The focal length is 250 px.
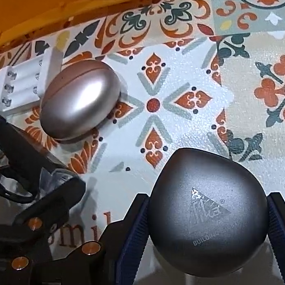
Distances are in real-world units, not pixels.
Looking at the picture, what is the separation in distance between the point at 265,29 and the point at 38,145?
0.19m

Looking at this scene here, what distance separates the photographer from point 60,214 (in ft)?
0.44

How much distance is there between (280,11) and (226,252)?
175mm

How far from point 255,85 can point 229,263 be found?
11.2cm

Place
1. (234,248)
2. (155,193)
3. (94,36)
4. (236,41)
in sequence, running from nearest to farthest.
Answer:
1. (234,248)
2. (155,193)
3. (236,41)
4. (94,36)

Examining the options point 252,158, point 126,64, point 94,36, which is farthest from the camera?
point 94,36

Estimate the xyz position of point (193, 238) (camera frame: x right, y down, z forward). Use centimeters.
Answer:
(1.9, 3.8, 9.4)

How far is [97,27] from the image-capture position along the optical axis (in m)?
0.21

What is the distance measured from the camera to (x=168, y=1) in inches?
7.54

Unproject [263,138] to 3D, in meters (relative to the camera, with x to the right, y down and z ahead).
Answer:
(0.071, -0.002, 0.139)

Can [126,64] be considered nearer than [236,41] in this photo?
No

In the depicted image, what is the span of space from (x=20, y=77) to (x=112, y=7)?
0.350 ft

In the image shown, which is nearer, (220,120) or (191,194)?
(191,194)

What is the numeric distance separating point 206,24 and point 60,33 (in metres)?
0.14

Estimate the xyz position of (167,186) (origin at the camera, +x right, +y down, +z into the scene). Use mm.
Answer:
(10, 18, 106)

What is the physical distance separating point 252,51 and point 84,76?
114mm

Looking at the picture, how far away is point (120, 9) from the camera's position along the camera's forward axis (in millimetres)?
207

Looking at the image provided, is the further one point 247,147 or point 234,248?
point 247,147

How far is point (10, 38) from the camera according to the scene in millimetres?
233

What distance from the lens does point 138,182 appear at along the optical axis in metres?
0.16

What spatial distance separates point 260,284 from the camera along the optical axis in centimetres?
11.9

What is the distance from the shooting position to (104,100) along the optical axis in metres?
0.16

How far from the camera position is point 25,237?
0.357ft
